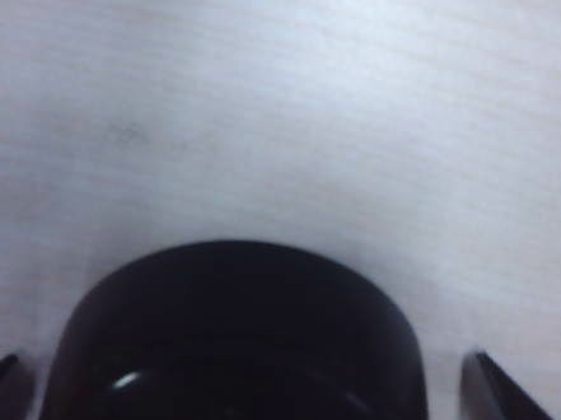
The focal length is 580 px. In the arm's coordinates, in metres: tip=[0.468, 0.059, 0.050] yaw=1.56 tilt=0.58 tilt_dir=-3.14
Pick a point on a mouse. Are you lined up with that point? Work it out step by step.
Mouse: at (229, 346)
Spot straight below the gripper: (248, 364)
Error right in the picture ≈ 0.000 m
Error up in the picture ≈ 0.010 m
Picture right, in the arm's axes = (cos(yaw), sin(yaw)) = (cos(1.56), sin(1.56)) = (0.011, 1.000)
Picture up, in the arm's axes = (-sin(yaw), cos(yaw)) = (-1.000, 0.011)
Move = error right × picture right + error up × picture up = 0.000 × (0.011, 1.000) + 0.010 × (-1.000, 0.011) = (-0.010, 0.000) m
Target = tip + move = (0.468, 0.059) + (-0.010, 0.000) = (0.458, 0.059) m
Distance to move = √((-0.010)² + 0.000²) = 0.010 m
Lined up (within 0.02 m)? 0.010 < 0.02, so yes
